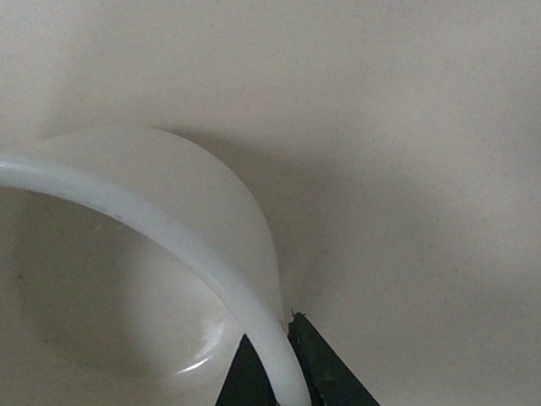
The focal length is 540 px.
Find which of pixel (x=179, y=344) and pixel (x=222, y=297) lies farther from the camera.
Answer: Pixel (x=179, y=344)
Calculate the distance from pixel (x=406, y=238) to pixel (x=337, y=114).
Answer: Approximately 4.4 cm
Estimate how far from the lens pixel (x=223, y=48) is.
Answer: Approximately 15.8 cm
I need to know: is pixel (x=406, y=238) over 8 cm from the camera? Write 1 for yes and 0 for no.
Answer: 1
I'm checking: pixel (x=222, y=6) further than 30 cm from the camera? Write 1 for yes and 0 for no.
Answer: 0
